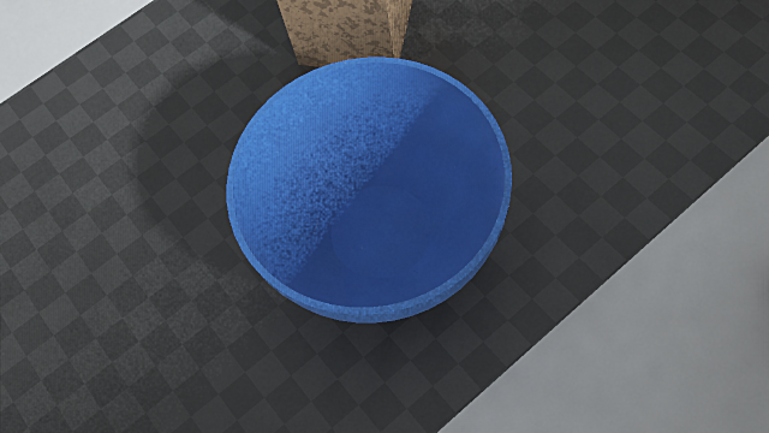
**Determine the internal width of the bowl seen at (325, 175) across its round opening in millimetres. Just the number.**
95

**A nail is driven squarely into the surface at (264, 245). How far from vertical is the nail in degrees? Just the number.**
69

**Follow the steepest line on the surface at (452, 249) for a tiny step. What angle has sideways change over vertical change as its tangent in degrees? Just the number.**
43

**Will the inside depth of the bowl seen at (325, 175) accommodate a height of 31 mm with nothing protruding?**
Yes

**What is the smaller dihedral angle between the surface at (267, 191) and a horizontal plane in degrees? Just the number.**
64

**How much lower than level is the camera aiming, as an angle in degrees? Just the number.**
66

